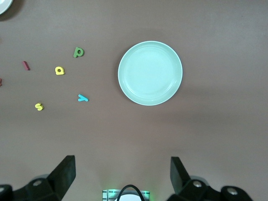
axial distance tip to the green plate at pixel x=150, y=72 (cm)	36.6
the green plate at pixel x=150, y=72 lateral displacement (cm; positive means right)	6.3
